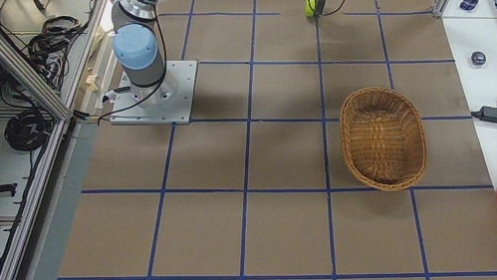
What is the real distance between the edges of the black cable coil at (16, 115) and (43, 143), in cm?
23.3
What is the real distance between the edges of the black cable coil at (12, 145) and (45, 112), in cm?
22.2
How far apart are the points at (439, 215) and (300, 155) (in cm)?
42.7
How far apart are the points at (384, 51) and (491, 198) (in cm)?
60.1
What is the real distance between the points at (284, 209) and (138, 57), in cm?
58.8
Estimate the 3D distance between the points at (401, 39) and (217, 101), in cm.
70.6
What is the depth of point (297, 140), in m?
1.147
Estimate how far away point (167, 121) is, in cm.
117.9
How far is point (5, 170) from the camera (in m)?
1.825
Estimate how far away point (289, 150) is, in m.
1.125
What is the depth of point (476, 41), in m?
1.446
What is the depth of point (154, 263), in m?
0.964
